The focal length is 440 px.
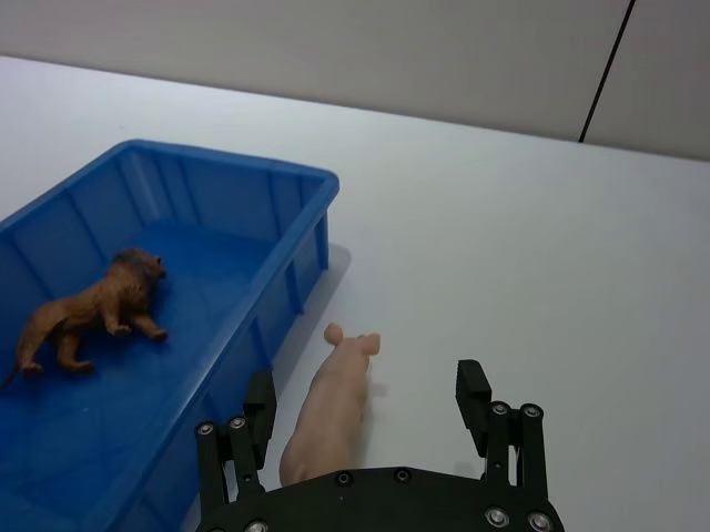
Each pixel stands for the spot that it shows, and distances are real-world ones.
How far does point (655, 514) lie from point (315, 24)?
0.520m

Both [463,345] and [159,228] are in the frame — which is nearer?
[463,345]

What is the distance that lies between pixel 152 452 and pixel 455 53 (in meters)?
0.460

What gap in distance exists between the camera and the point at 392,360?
27.7 centimetres

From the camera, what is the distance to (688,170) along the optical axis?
1.396 ft

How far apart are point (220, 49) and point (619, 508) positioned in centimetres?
60.0

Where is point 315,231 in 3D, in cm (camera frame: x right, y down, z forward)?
(-2.5, -2.4, 29.3)

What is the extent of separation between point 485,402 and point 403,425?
3.90 inches

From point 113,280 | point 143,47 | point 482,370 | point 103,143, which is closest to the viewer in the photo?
point 482,370

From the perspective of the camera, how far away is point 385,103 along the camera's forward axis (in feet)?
1.725

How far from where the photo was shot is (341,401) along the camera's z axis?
19.7 centimetres

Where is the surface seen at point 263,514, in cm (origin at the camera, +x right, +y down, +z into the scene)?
(-2.1, 5.9, 10.3)

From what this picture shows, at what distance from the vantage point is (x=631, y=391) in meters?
0.259

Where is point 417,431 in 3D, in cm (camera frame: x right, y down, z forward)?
(3.6, 9.2, 24.2)

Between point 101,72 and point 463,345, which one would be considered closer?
point 463,345

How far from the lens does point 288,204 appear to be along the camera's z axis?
12.54 inches

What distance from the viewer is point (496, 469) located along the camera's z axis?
13.2 cm

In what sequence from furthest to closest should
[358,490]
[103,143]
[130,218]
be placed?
[103,143]
[130,218]
[358,490]

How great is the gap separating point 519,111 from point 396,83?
142 mm

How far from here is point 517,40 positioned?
43.4cm

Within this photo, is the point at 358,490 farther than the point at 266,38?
No

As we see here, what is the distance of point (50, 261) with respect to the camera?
11.32 inches

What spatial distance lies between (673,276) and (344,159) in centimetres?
30.6
